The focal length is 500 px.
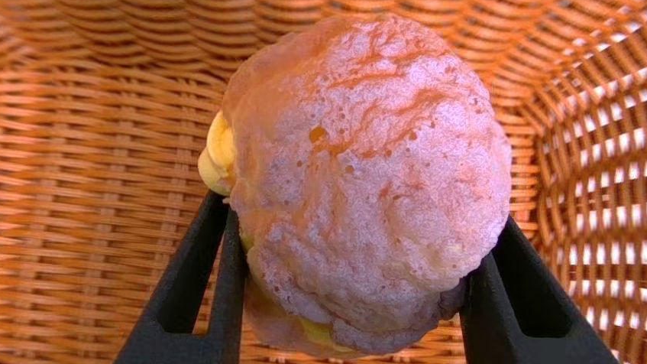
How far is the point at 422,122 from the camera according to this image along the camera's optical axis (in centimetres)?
8.4

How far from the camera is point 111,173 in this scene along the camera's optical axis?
0.194 metres

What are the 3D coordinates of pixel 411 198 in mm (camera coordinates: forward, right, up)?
(82, 14, -3)

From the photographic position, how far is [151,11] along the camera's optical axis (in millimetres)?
174

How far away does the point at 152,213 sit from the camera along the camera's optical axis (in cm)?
19.3

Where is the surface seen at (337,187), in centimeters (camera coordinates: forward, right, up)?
(8.6, 0.2, -0.1)

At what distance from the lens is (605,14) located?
0.564 ft

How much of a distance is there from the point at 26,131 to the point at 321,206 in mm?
160

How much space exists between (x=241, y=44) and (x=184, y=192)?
0.062m

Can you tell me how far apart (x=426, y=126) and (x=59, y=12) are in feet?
0.504

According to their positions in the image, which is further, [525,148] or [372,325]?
[525,148]

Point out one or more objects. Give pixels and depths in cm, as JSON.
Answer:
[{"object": "round bun", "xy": [373, 184], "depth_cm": 8.4}]

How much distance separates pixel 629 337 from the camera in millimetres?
173

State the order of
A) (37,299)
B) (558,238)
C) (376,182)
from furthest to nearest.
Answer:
(558,238) > (37,299) > (376,182)

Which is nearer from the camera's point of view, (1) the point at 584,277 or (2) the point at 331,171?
(2) the point at 331,171

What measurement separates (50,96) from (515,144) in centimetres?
19.5

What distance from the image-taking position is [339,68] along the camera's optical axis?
0.299 feet

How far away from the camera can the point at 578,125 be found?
20.5 cm
